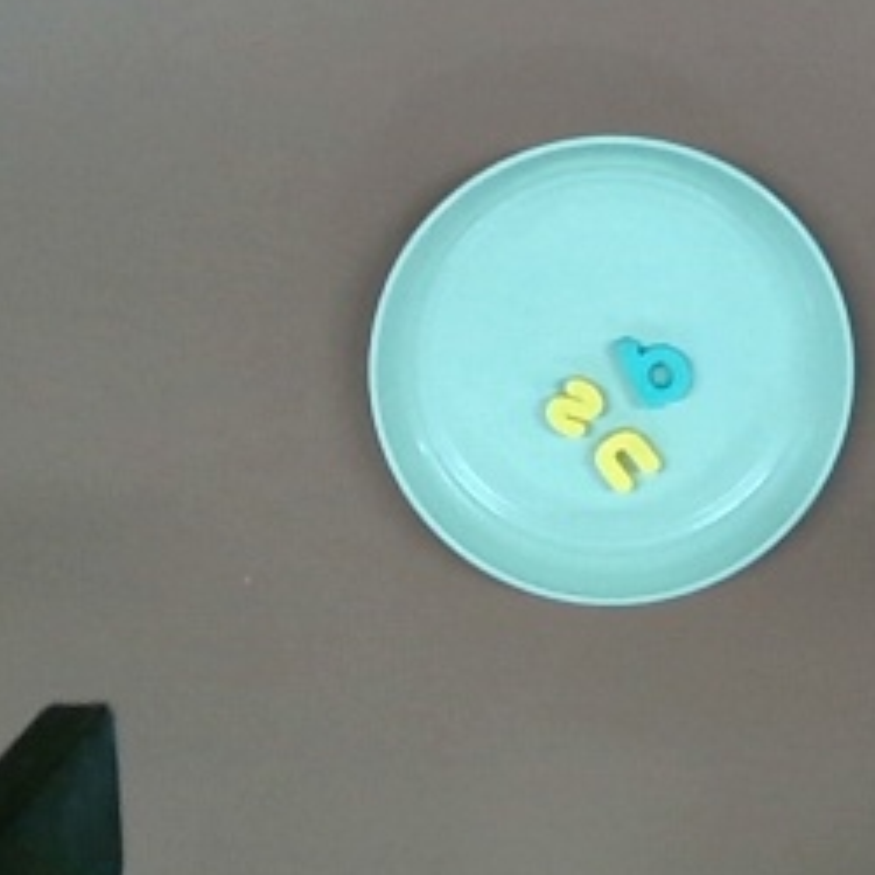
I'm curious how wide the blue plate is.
approximately 19.8 cm

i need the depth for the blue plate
approximately 57.3 cm

